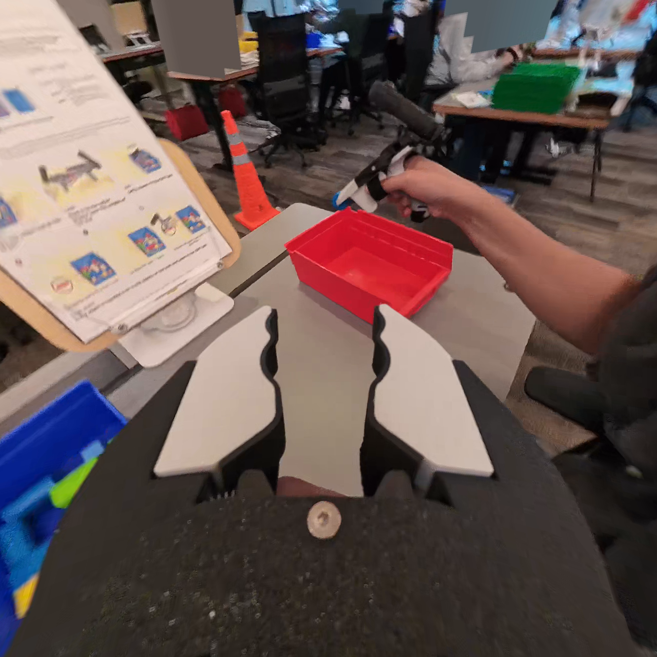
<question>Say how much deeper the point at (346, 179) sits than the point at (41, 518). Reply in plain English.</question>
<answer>About 222.8 cm further away.</answer>
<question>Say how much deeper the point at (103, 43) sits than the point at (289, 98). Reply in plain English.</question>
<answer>About 69.4 cm further away.</answer>
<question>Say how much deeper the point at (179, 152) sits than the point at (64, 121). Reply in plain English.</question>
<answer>About 9.1 cm further away.</answer>
